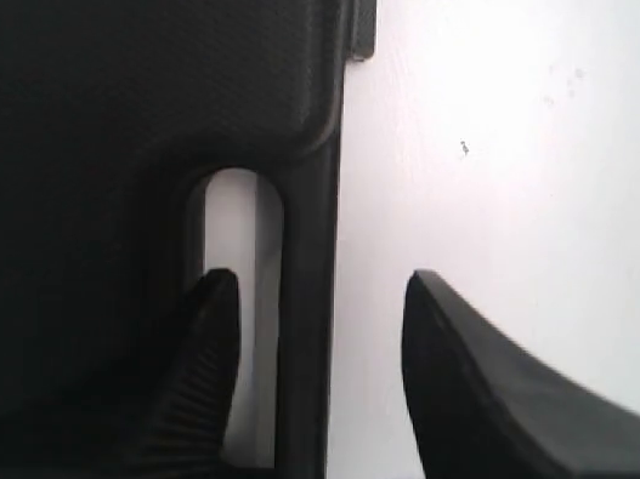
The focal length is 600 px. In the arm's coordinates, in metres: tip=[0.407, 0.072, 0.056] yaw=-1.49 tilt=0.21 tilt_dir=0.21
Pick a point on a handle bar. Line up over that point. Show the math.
Handle bar: pixel (310, 214)
Spot straight below the gripper: (320, 289)
Offset right in the picture ≈ -0.003 m
Offset up in the picture ≈ 0.019 m
Picture right, in the arm's axes = (cos(yaw), sin(yaw)) = (cos(-1.49), sin(-1.49)) = (0.081, -0.997)
Picture up, in the arm's axes = (-sin(yaw), cos(yaw)) = (0.997, 0.081)
Move = offset right · picture right + offset up · picture up = -0.003 · (0.081, -0.997) + 0.019 · (0.997, 0.081) = (0.019, 0.005) m
New position = tip + move = (0.407, 0.072) + (0.019, 0.005) = (0.426, 0.077) m
Distance to move = √(0.019² + 0.005²) = 0.01965 m
Lined up to begin with (within 0.02 m)? 0.01965 < 0.02, so yes
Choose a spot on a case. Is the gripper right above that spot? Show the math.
Case: pixel (108, 56)
Spot straight below the gripper: (320, 289)
Offset right in the picture ≈ -0.048 m
Offset up in the picture ≈ 0.057 m
Picture right, in the arm's axes = (cos(yaw), sin(yaw)) = (cos(-1.49), sin(-1.49)) = (0.081, -0.997)
Picture up, in the arm's axes = (-sin(yaw), cos(yaw)) = (0.997, 0.081)
Move = offset right · picture right + offset up · picture up = -0.048 · (0.081, -0.997) + 0.057 · (0.997, 0.081) = (0.053, 0.052) m
New position = tip + move = (0.407, 0.072) + (0.053, 0.052) = (0.460, 0.124) m
Distance to move = √(0.053² + 0.052²) = 0.074 m
Lined up (within 0.02 m)? 0.074 ≥ 0.02, so no
